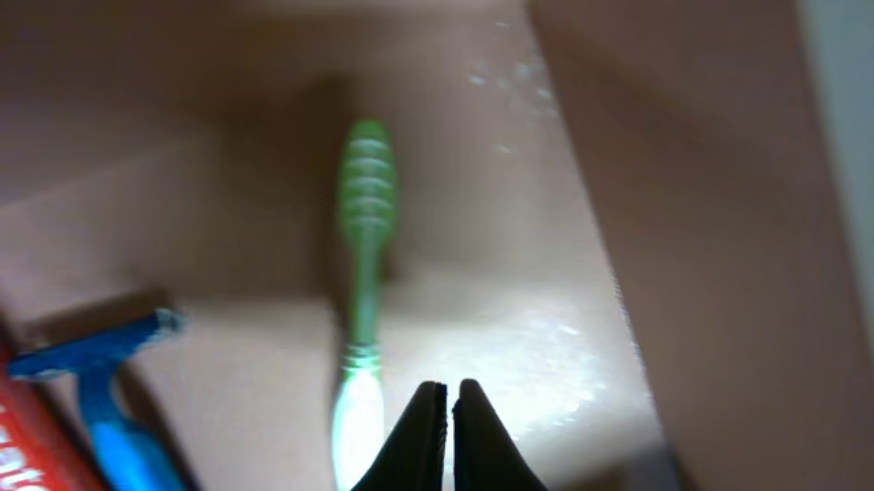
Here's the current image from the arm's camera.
* **left/right shift for the green toothbrush near (x=365, y=203):** left 0.017m
* **distance, fingertips to the blue razor near (x=89, y=356):** 0.095m
* **end effector approach distance the green toothbrush near (x=365, y=203):** 0.031m
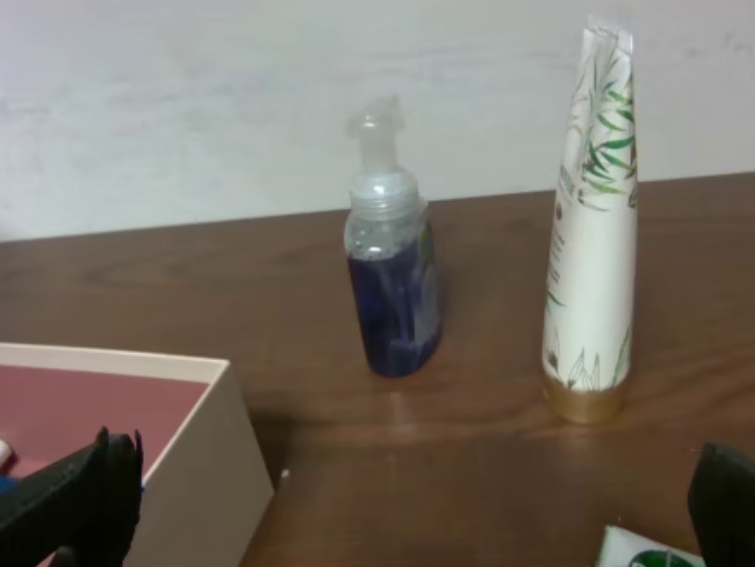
* **left/right shift for the bottle near (x=389, y=237):** left 0.015m
* **distance, fingertips to the small green-and-white Dettol packet near (x=643, y=566):** 0.169m
* **end effector approach distance the bottle near (x=389, y=237):** 0.235m
